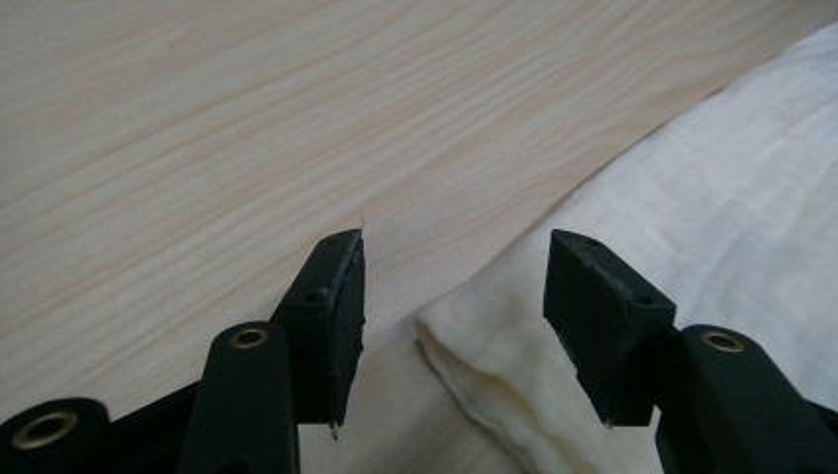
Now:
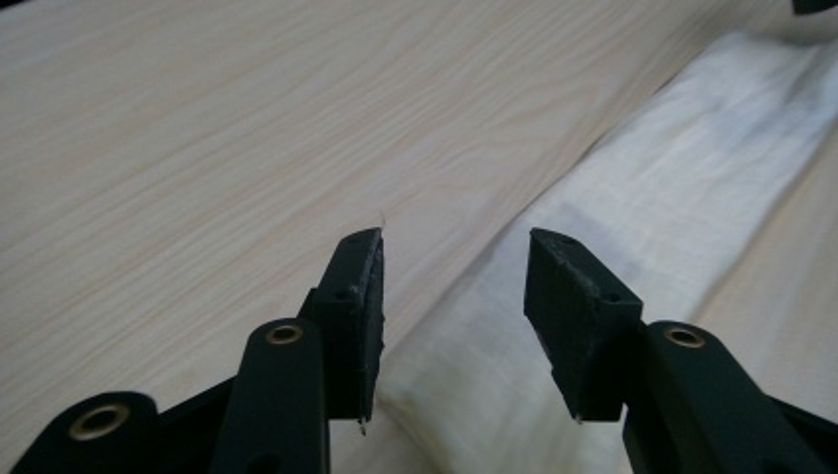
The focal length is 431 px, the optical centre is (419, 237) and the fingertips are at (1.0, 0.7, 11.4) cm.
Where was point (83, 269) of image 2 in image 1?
[89, 248]
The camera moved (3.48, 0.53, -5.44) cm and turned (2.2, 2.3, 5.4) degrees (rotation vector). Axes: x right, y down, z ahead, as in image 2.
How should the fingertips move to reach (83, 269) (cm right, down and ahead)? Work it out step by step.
Match in image 1: (89, 248)
Lens distortion: small
With the camera's turn undone = (89, 248) rotated by (-2.2, -2.3, -5.4) degrees = (63, 298)
Parallax in y = 298 - 269 = 29 px
Pixels from centre = 298 - 237 = 61 px
Depth = (focal length * move down - pixels from centre * move ahead) / parallax = (431 * 0.53 - 61 * (-5.44)) / 29 = (228.43 - (-331.84)) / 29 = 560.27 / 29 = 19.3 cm
Right of the camera ≈ -15.2 cm
Down from the camera ≈ 1.5 cm
From the fingertips = (right, down, depth) - fingertips = (-15.2, 1.5, 19.3) - (1.0, 0.7, 11.4) = (-16.2, 0.8, 7.9) cm
Would closing now pinch that exact spot? no
